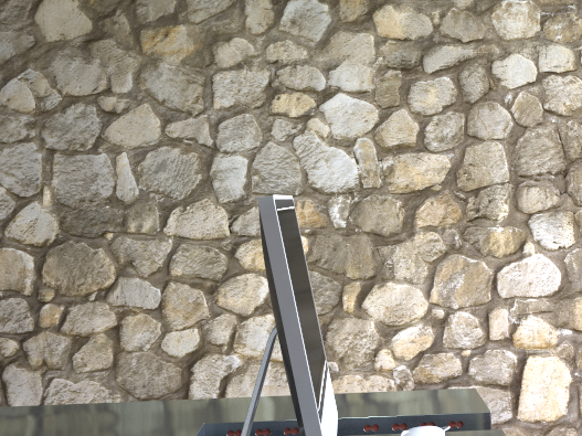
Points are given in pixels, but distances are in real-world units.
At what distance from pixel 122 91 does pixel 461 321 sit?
1.35 meters

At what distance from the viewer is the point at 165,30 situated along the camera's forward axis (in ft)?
10.7

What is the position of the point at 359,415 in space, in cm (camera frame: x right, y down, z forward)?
(15, 43, 219)

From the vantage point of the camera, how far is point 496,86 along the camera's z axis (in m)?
3.21

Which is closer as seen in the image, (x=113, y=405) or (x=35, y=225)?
(x=113, y=405)

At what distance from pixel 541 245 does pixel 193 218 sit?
115 centimetres

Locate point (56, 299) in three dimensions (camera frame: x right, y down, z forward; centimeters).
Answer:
(-76, 26, 330)

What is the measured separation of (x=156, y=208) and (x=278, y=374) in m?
0.68

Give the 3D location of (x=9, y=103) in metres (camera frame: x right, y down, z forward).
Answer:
(-0.93, -0.38, 3.30)

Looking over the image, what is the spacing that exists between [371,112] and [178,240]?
2.51 feet

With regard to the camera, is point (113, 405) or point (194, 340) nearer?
point (113, 405)

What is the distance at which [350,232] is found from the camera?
325cm

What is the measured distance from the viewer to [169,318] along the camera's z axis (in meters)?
3.28

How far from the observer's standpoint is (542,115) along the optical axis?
320 cm

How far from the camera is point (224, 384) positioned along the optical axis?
10.7ft

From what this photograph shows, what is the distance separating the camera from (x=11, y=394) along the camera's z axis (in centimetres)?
331

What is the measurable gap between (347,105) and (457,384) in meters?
0.98

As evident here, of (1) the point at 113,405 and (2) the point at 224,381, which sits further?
(2) the point at 224,381

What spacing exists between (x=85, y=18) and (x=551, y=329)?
1.86 meters

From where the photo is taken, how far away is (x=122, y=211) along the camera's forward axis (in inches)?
130

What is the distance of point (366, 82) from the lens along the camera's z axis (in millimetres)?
3227
